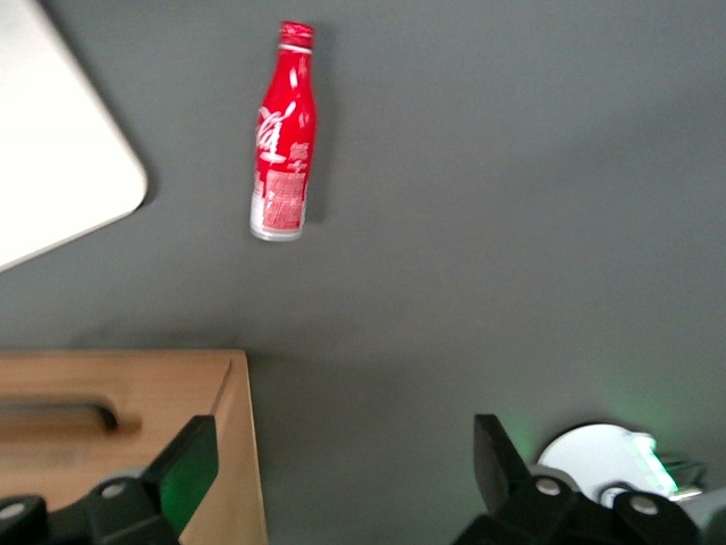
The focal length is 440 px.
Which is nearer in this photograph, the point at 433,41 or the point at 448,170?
the point at 433,41

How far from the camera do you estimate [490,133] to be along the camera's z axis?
423 millimetres

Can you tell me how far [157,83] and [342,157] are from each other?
0.175m

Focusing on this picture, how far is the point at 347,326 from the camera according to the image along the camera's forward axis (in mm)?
500

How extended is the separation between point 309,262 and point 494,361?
25.9 cm

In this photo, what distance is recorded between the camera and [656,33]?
0.397 m

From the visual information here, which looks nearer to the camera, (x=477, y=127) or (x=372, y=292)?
(x=477, y=127)

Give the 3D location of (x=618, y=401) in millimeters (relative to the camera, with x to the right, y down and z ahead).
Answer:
(338, 173, 585)

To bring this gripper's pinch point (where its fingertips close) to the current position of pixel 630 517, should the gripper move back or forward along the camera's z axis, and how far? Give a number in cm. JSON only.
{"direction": "back", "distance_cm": 6.9}

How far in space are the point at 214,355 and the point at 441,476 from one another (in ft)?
1.177

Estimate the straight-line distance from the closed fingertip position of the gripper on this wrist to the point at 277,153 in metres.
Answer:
0.259

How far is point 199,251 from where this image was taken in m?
0.449

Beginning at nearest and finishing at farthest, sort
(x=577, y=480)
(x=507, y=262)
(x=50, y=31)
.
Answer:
(x=50, y=31) < (x=507, y=262) < (x=577, y=480)

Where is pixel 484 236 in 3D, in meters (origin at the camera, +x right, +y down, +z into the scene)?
(0.125, -0.039, 0.468)

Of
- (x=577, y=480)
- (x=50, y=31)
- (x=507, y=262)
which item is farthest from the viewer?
(x=577, y=480)

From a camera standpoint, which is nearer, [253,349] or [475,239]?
[475,239]

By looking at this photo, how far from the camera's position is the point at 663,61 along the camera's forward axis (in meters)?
0.408

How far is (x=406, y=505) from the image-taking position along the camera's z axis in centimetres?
63.4

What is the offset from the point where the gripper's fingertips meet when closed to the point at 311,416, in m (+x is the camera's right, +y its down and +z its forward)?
(-0.062, 0.127, 0.395)

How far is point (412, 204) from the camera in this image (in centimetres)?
44.7

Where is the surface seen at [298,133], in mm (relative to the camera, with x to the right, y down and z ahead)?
(-56, -114, 355)

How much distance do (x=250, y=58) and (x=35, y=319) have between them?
0.359 metres

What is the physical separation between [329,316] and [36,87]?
1.119ft

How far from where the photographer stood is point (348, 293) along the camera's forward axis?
483mm

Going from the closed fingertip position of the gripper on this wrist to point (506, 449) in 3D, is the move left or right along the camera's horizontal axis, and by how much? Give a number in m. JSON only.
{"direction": "right", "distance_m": 0.046}

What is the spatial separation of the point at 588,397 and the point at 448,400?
19.1cm

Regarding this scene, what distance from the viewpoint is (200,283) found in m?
0.464
